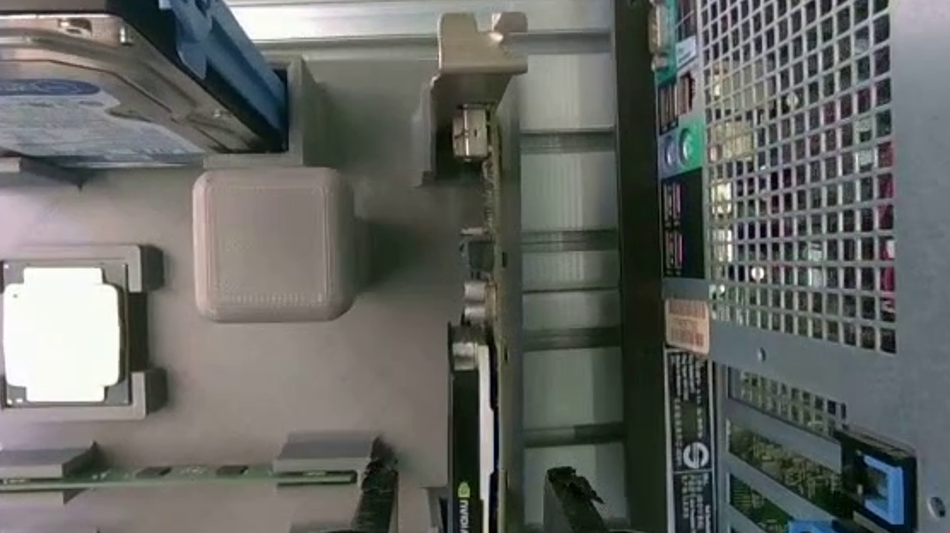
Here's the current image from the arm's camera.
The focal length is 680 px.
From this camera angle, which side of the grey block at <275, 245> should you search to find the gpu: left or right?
Right.
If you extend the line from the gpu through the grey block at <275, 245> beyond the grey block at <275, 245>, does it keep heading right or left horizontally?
Left.
